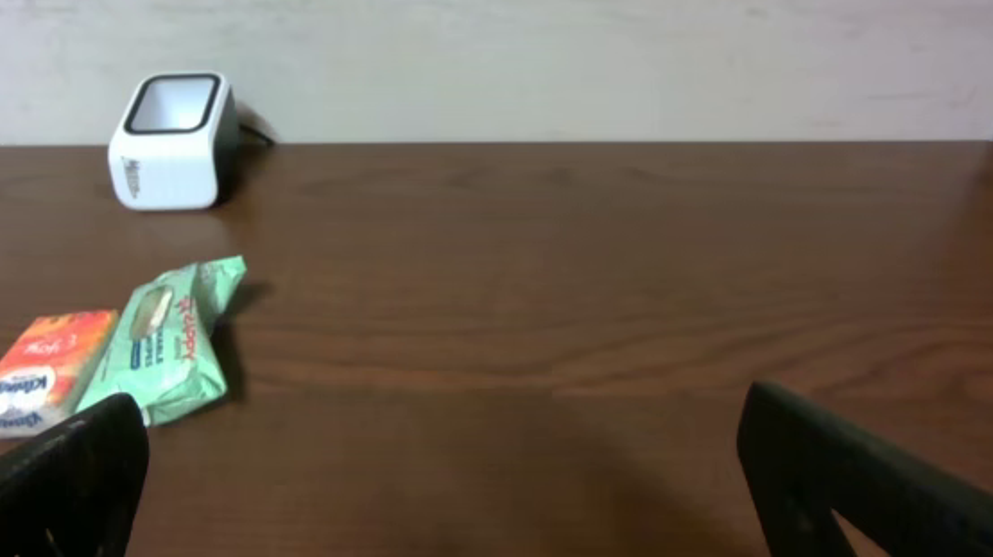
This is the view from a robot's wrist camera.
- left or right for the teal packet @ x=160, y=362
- From what I can see, left.
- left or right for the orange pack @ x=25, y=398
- From what I can see, left.
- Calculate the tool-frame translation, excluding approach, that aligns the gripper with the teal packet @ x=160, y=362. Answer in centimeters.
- You'd move 13.8 centimeters left and 10.9 centimeters down.
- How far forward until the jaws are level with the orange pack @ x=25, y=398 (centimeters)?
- I'd say 14.8 centimeters.
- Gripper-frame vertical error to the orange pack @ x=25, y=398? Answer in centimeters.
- The gripper should go 11.9 centimeters down.
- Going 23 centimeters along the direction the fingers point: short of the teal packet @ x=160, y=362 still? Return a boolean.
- false
